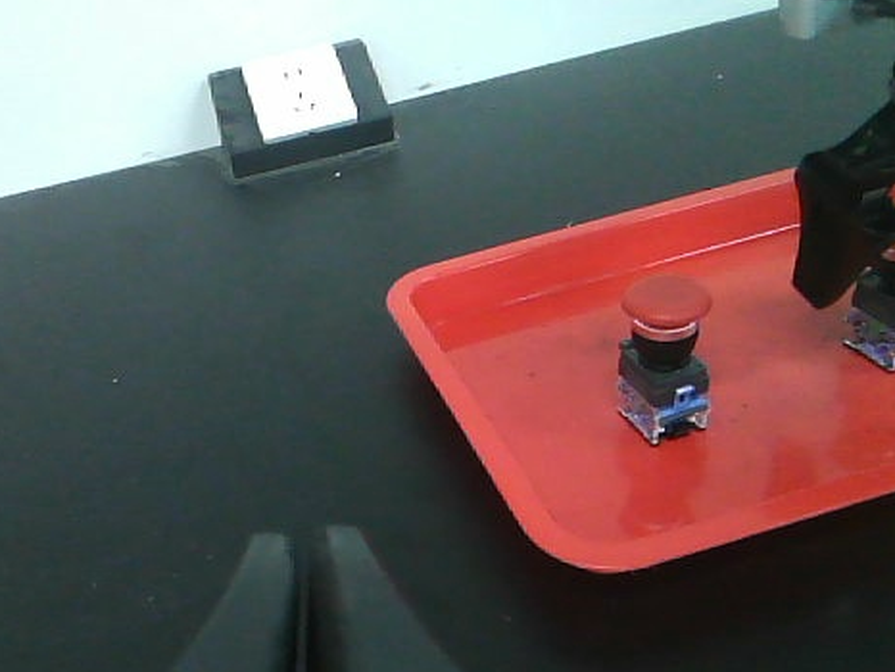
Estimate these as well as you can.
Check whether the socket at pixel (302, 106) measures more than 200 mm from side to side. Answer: No
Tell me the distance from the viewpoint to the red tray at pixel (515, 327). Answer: About 56.6 cm
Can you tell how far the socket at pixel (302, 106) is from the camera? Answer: About 82.4 cm
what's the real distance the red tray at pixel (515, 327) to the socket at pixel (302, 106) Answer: About 35.0 cm
